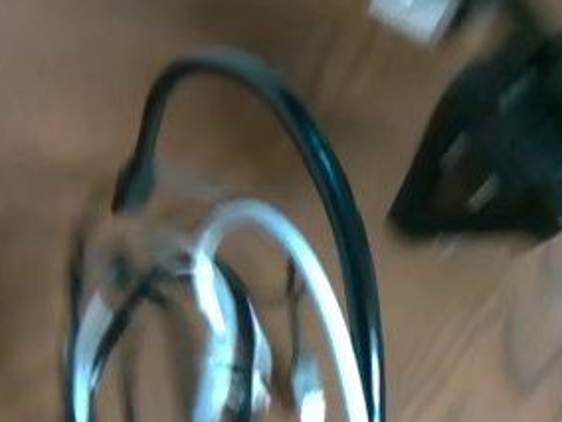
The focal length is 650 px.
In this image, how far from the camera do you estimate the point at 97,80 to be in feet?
1.312

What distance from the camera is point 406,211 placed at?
292 millimetres

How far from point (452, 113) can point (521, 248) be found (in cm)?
26.2

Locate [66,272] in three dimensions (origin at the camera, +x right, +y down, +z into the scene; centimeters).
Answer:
(-10.7, 3.2, 34.3)

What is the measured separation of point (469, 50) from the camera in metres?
0.534

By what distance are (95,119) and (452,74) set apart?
0.280m

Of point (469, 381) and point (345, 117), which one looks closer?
point (469, 381)

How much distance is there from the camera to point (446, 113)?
0.239m

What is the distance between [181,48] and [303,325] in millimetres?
194

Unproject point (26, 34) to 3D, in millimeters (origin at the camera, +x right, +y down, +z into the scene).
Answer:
(-143, -100, 397)

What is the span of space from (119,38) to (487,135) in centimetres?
27.5

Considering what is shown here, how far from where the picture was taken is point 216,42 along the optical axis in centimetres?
44.3

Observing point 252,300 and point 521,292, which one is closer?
point 252,300

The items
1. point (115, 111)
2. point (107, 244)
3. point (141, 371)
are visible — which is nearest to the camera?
point (141, 371)

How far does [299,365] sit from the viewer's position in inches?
14.23

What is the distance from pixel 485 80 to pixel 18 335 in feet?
0.802

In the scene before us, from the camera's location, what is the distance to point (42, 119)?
377mm

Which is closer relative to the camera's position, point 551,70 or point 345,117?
point 551,70

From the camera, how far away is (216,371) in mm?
344

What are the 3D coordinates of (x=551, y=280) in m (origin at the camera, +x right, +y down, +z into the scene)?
(0.202, 0.051, 0.456)

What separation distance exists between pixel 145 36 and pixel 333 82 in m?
0.128

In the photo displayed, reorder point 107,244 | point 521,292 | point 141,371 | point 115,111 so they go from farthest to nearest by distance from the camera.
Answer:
point 521,292 → point 115,111 → point 107,244 → point 141,371

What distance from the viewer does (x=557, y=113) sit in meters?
0.218
